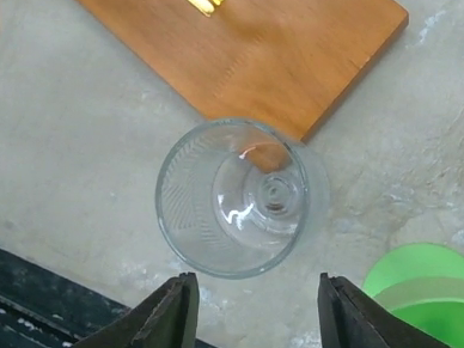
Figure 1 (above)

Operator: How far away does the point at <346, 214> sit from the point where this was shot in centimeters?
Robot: 31.3 centimetres.
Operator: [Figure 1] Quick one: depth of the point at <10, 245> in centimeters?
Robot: 38.7 centimetres.
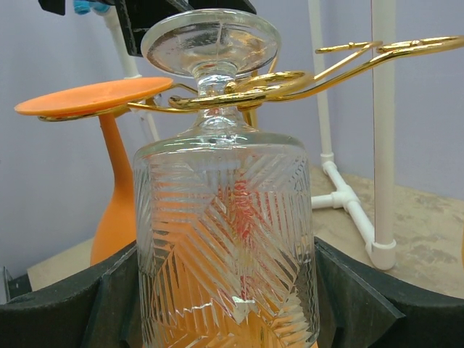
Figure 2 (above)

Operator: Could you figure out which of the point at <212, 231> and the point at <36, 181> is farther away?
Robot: The point at <36, 181>.
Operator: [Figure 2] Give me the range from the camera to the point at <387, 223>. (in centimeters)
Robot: 43.6 centimetres.
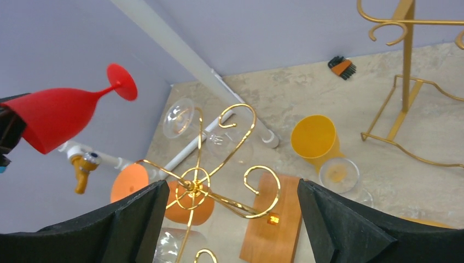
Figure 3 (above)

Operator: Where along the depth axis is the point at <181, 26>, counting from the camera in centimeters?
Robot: 69.8 centimetres.
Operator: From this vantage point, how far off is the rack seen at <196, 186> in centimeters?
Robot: 31.3 centimetres.
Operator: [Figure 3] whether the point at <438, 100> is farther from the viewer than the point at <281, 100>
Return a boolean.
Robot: False
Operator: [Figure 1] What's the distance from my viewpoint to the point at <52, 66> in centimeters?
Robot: 37.8 centimetres.
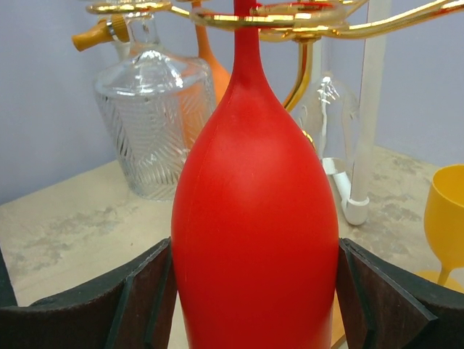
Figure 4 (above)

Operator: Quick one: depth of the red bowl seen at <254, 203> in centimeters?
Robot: 10.0 centimetres.
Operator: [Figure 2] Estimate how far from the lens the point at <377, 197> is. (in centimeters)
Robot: 42.6 centimetres.
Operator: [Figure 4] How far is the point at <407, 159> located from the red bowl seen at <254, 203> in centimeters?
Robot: 64.7 centimetres.
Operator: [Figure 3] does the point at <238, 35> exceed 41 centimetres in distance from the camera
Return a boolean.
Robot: True
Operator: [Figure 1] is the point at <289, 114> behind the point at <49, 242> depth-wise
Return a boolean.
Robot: False
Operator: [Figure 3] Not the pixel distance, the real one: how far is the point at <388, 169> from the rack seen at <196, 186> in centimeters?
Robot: 40.7 centimetres.
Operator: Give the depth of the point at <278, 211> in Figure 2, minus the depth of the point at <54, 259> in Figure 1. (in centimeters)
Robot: -28.0 centimetres.
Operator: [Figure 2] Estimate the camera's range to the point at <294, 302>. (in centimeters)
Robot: 9.6 centimetres.
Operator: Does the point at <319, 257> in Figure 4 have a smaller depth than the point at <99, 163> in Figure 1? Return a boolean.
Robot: True
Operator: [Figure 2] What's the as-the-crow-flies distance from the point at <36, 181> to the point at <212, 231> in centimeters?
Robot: 70.2 centimetres.
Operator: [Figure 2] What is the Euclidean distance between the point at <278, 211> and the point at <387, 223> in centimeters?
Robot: 40.1 centimetres.
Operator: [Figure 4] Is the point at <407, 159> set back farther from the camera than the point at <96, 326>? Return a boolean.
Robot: True
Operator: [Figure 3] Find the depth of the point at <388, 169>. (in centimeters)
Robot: 48.8 centimetres.
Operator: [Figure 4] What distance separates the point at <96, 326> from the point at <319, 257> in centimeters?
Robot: 7.2 centimetres.
